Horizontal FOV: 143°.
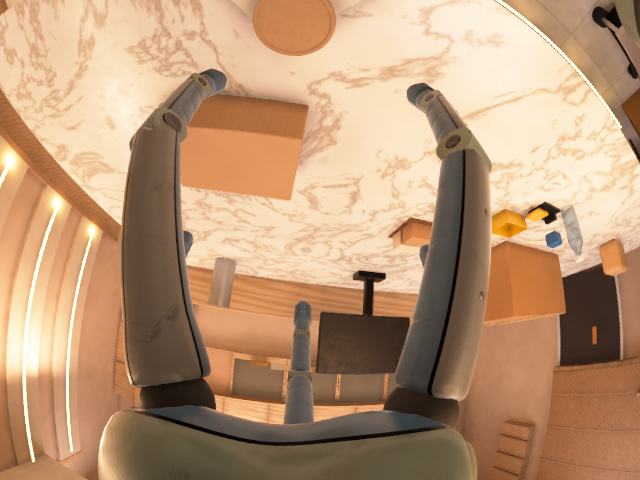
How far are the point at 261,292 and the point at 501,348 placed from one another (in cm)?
393.5

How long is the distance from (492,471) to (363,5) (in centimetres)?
538.0

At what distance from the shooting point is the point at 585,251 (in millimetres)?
940

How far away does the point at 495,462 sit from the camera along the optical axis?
7.269ft

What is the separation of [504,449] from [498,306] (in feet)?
12.143

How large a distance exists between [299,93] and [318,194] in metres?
0.366

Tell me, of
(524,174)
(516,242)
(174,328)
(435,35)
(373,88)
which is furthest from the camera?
(516,242)

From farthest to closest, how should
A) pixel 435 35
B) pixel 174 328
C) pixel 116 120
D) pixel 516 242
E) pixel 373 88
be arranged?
pixel 516 242 → pixel 116 120 → pixel 373 88 → pixel 435 35 → pixel 174 328

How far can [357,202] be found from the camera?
78.7 centimetres

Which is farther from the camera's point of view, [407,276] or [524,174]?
[407,276]

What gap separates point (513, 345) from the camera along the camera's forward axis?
2.995 m

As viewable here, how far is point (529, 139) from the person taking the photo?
0.419 meters

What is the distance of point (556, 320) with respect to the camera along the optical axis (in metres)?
2.325

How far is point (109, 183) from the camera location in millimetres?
734

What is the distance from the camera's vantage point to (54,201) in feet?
4.823

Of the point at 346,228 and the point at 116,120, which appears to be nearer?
the point at 116,120

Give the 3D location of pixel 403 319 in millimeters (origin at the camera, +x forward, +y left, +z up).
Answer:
(1489, -519, -494)

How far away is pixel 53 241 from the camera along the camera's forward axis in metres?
1.515

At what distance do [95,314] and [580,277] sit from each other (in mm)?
6216

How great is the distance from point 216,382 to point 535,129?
3.908 m

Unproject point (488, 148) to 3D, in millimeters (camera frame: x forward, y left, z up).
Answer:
(483, -392, 213)

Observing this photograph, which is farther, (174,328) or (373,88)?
(373,88)

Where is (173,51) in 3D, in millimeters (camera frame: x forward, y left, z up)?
(316, 260, 334)
